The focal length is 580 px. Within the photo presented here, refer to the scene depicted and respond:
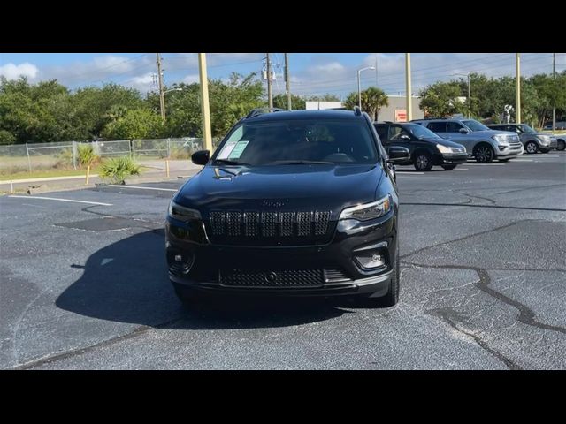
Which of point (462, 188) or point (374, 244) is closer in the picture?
point (374, 244)

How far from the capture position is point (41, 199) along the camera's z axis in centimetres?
1417

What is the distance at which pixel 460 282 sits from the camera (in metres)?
5.71

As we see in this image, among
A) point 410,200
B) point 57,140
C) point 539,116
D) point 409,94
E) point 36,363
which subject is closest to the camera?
point 36,363

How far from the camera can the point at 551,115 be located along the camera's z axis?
76.3m

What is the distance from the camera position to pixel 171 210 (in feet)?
15.4

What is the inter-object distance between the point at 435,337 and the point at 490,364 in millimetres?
544

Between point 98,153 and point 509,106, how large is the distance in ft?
136

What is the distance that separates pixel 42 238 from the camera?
839cm

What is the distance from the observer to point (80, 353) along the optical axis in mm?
4133

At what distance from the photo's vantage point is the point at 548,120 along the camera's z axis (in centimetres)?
7856

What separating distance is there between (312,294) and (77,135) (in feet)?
184

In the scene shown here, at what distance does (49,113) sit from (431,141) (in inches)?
1836

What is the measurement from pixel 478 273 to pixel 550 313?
128cm

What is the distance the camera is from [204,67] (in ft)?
69.1

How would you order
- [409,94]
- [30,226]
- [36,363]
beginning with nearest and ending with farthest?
[36,363] → [30,226] → [409,94]

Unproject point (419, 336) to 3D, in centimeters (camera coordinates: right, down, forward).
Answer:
(102, 93, 429)

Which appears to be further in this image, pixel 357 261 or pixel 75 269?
pixel 75 269

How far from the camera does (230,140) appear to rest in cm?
609

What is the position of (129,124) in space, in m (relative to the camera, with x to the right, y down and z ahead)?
(-12.97, -7.44, 48.66)

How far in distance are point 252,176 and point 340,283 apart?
1.28 metres

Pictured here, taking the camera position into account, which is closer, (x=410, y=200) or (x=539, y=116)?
(x=410, y=200)

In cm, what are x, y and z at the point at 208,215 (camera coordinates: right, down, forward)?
(-57, 2, 438)
